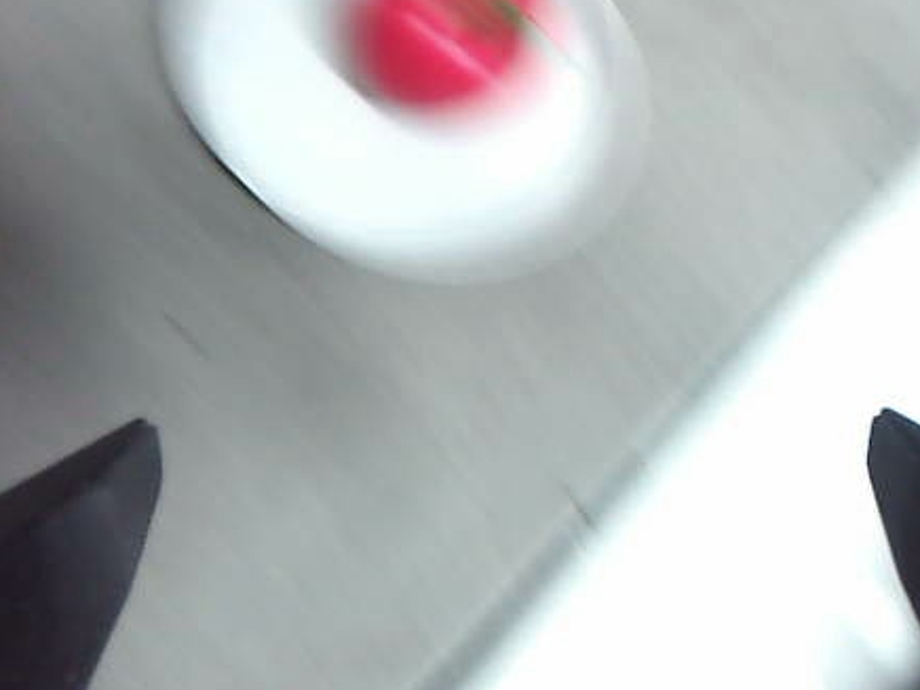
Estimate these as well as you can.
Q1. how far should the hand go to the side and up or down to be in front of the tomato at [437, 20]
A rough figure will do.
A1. left by 32 millimetres; up by 11 millimetres

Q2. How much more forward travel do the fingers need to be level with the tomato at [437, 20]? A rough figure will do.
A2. 264 millimetres

